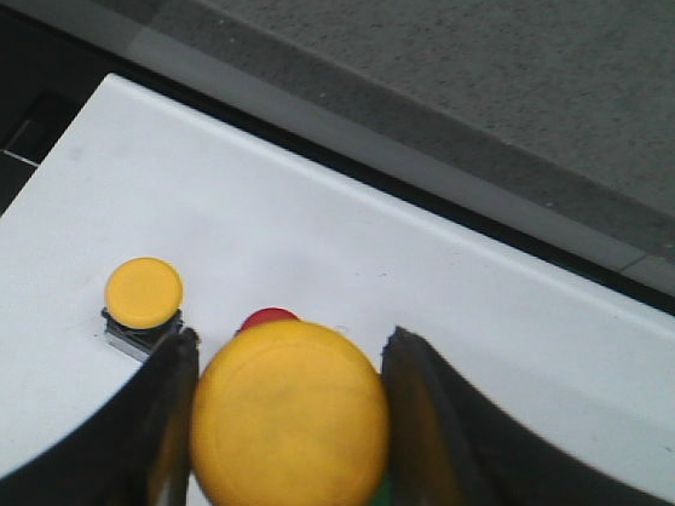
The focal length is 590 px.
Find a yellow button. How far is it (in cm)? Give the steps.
Location: (144, 289)
Opposite edges: (105, 293), (182, 293)
Span in the image = 182 − 105 = 77 px
True span ≈ 3.7 cm
Distance = focal length × true span ÷ span in the image = 590 × 3.7 ÷ 77 = 28.4 cm
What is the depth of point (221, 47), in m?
0.390
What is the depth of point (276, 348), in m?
0.112
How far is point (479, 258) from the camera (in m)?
0.438
